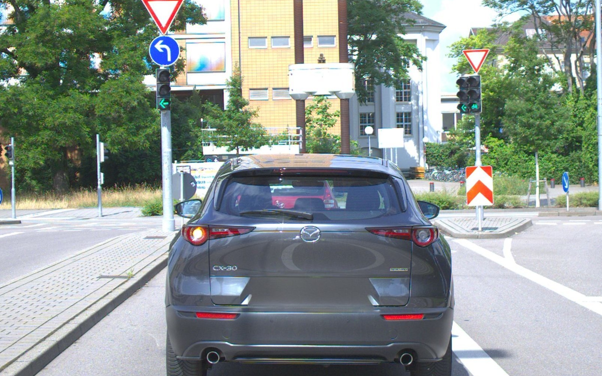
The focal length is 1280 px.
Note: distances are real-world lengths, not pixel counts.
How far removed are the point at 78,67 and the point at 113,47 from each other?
7.04 feet

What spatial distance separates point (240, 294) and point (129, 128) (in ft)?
188

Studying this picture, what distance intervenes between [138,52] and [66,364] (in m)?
56.4

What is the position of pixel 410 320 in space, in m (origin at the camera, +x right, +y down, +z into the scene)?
(0.61, 0.74, 7.23)

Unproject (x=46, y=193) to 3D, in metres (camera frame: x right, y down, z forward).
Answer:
(-12.98, 0.29, 65.36)

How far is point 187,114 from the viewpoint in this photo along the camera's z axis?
70.9 meters

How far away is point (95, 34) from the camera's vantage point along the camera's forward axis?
62912 mm

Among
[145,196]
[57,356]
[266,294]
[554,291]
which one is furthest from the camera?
[145,196]

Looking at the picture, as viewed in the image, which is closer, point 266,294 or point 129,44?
point 266,294

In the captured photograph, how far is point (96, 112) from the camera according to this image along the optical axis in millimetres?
63277

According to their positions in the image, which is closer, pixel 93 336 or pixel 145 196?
pixel 93 336

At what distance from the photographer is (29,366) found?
8634mm

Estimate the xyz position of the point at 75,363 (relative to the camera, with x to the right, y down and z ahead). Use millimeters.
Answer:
(-1657, 1281, 9459)

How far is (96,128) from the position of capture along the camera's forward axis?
63.1 metres

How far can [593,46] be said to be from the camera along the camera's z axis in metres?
78.1

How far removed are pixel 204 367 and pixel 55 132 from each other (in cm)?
5617

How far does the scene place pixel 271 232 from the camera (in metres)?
7.21

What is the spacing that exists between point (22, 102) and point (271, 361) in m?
56.4

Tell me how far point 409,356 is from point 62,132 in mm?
56324

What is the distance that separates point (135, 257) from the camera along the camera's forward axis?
17.9 metres

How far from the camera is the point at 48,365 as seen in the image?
899 centimetres

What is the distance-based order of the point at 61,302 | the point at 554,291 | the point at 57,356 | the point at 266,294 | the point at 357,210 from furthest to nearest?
the point at 554,291 → the point at 61,302 → the point at 57,356 → the point at 357,210 → the point at 266,294
